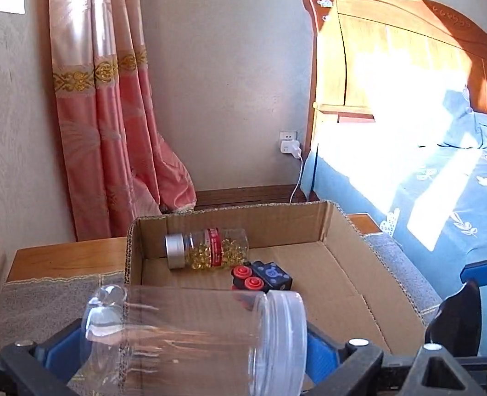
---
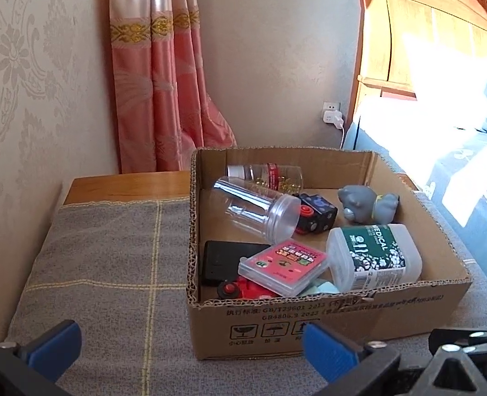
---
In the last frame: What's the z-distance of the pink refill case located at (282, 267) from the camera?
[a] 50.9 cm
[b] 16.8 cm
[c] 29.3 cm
[c] 29.3 cm
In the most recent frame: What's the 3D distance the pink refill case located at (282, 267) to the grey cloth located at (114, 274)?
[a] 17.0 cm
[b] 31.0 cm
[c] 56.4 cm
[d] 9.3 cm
[a] 17.0 cm
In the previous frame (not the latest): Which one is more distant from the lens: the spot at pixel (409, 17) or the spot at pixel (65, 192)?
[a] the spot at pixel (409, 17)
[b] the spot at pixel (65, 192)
[a] the spot at pixel (409, 17)
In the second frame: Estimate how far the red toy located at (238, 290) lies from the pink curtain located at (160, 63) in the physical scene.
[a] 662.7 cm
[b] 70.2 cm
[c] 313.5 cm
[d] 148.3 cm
[b] 70.2 cm
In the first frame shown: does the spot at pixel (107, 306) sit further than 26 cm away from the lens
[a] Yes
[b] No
[b] No
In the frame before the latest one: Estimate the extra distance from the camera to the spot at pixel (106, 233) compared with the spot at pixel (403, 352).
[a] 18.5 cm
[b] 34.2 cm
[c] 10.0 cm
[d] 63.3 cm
[d] 63.3 cm
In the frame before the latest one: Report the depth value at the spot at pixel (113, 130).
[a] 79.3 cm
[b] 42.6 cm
[a] 79.3 cm
